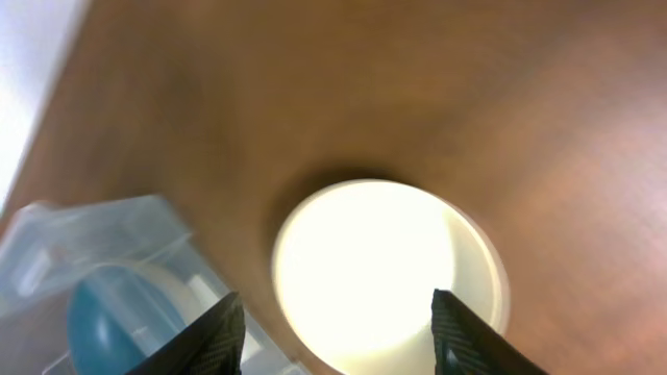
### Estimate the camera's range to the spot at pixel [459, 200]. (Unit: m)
Around 0.308 m.

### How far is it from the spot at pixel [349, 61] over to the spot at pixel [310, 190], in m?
That's roughly 0.132 m.

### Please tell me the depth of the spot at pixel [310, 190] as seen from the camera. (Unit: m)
The camera is 0.354 m from the spot at pixel [310, 190].

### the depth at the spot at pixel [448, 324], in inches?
3.1 in, roughly.

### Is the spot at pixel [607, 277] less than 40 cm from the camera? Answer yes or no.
yes

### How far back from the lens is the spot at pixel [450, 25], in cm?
Roughly 27.9 cm from the viewpoint.

